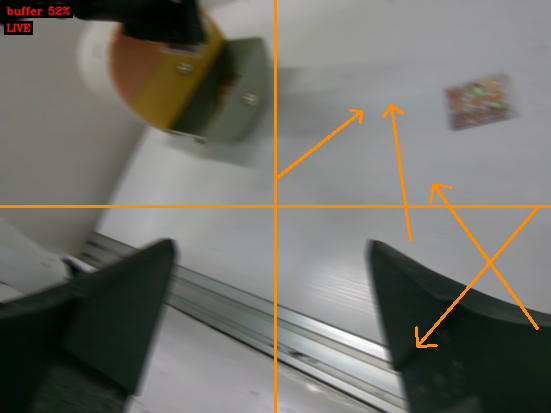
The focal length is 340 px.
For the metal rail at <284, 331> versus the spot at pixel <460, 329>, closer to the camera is the spot at pixel <460, 329>.
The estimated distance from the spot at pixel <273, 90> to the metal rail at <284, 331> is 18 inches.
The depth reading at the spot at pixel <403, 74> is 20 inches.
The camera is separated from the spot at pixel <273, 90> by 26 inches.
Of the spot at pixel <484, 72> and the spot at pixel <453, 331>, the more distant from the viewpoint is the spot at pixel <484, 72>.
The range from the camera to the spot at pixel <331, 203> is 19 inches.
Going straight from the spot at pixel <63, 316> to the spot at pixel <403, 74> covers 21 inches.
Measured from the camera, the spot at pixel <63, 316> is 3 inches away.
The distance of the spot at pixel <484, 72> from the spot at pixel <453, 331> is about 19 inches.
